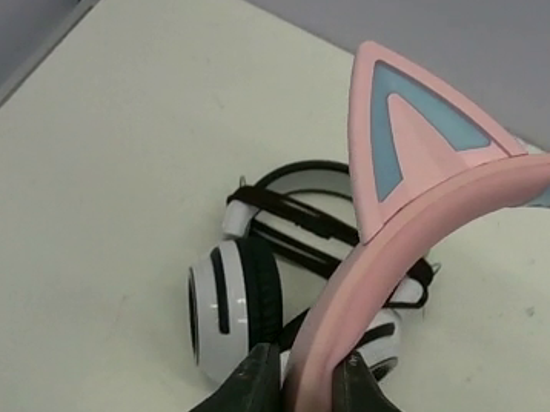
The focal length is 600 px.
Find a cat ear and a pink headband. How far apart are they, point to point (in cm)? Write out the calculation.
Cat ear: at (420, 132), depth: about 14.5 cm
Pink headband: at (434, 163), depth: about 14.4 cm
Gap in the image plane: about 0.8 cm
Depth gap = 14.5 - 14.4 = 0.1 cm
Total distance = sqrt(gap in the image plane^2 + depth gap^2) = sqrt(0.8^2 + 0.1^2) = 0.8 cm
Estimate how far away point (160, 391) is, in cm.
42.4
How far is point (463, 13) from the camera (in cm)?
47.7
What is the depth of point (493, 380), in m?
0.46
